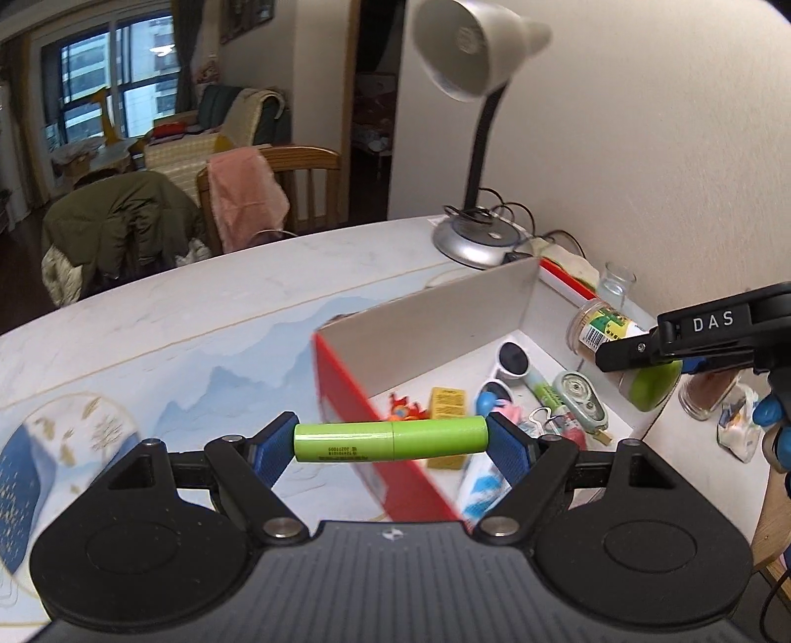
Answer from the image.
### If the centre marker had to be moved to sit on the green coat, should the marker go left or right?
Left.

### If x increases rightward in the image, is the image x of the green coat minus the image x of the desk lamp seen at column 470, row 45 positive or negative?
Negative.

